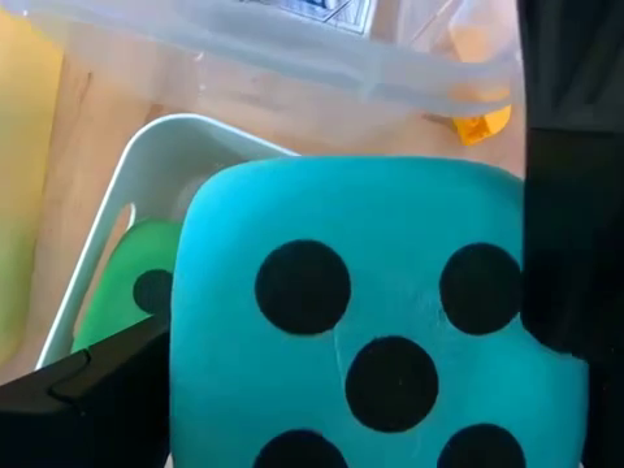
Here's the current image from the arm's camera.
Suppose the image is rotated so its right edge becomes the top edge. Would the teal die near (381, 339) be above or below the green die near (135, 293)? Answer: above
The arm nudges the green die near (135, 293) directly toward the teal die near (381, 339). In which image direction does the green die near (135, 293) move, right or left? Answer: right
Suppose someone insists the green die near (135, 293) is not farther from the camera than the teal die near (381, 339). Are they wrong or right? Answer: wrong
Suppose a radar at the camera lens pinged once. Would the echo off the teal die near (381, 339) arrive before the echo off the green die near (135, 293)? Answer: yes
